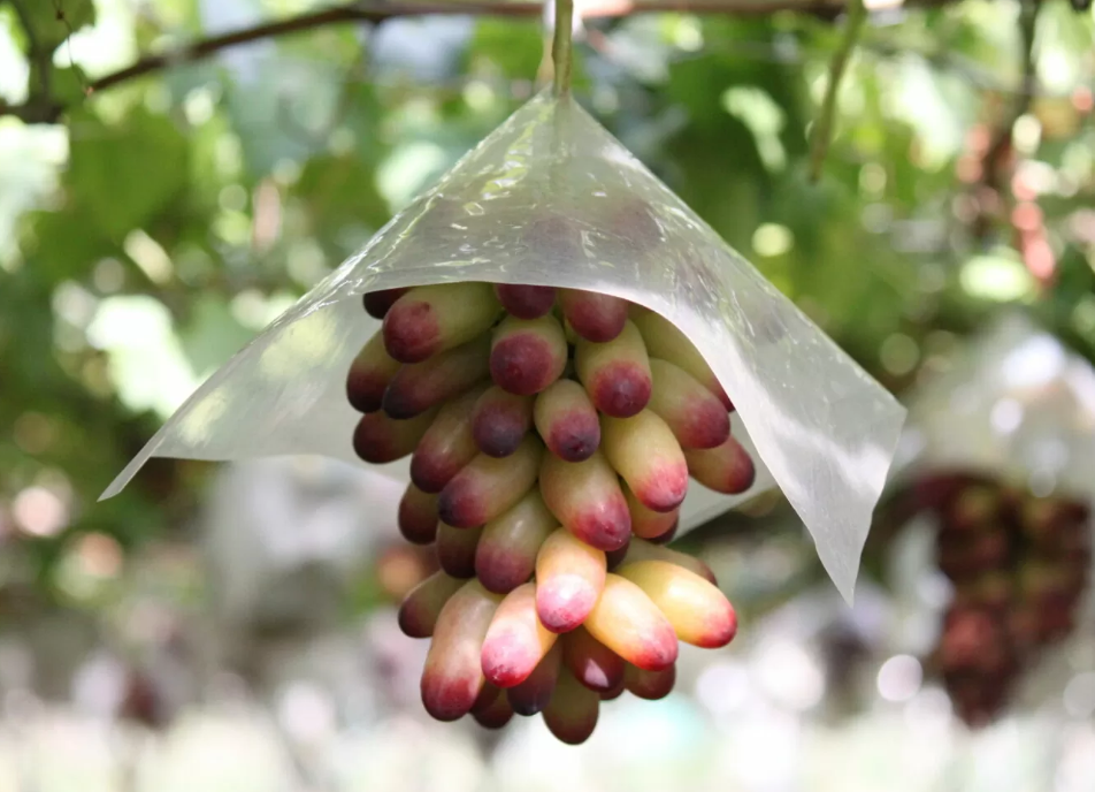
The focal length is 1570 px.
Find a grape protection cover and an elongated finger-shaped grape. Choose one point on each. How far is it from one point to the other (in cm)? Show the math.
Grape protection cover: at (587, 246), depth: about 51.2 cm
Elongated finger-shaped grape: at (458, 653), depth: about 51.5 cm
Gap across the image: about 14.0 cm
Depth gap = 51.5 - 51.2 = 0.3 cm
Distance = sqrt(gap across the image^2 + depth gap^2) = sqrt(14.0^2 + 0.3^2) = 14.0 cm
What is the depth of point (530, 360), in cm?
51.0
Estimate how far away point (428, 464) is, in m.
0.539
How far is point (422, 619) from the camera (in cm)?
56.6
